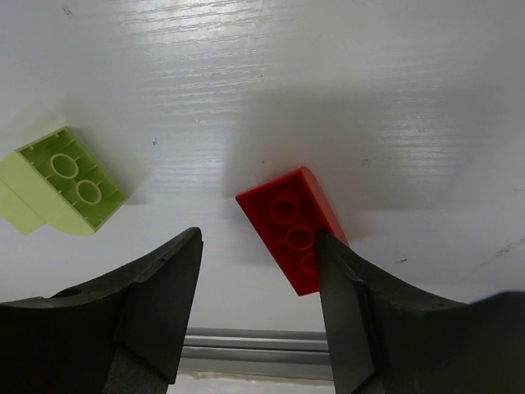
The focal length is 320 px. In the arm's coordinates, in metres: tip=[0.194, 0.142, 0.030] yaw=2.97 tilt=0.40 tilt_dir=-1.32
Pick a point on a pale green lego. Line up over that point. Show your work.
Pale green lego: at (53, 184)
Spot straight below the gripper: (257, 236)
Gap right in the image ≈ -0.093 m
Gap up in the image ≈ 0.022 m
Image right, in the arm's axes = (cos(yaw), sin(yaw)) = (cos(2.97), sin(2.97)) = (-0.985, 0.171)
Image up, in the arm's axes = (-sin(yaw), cos(yaw)) = (-0.171, -0.985)
Move = gap right · image right + gap up · image up = -0.093 · (-0.985, 0.171) + 0.022 · (-0.171, -0.985) = (0.088, -0.038) m
Goal = tip + move = (0.194, 0.142) + (0.088, -0.038) = (0.282, 0.104) m
Distance to move = √(0.088² + (-0.038)²) = 0.096 m
Lined up to begin with (within 0.02 m)? 0.096 ≥ 0.02, so no
